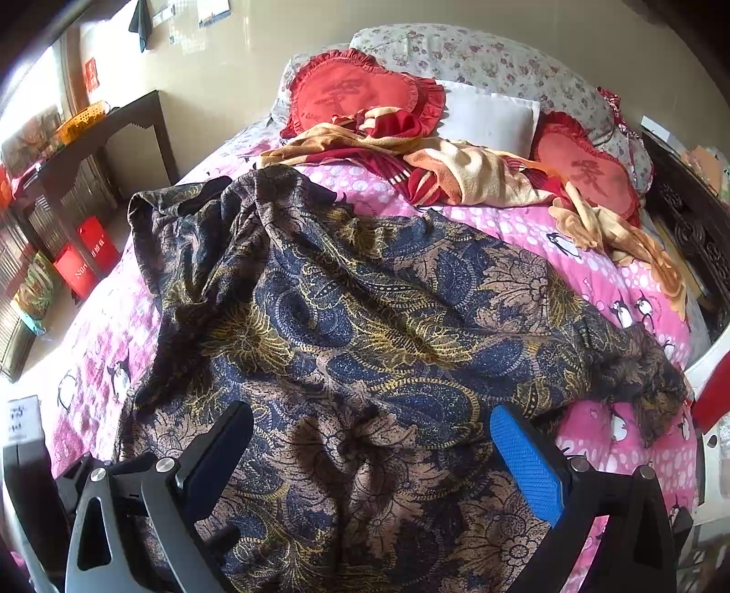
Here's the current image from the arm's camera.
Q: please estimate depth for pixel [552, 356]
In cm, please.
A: 18.9 centimetres.
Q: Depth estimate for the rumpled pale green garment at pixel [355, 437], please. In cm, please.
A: I don't see the rumpled pale green garment anywhere in the frame.
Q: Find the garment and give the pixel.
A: [365, 329]
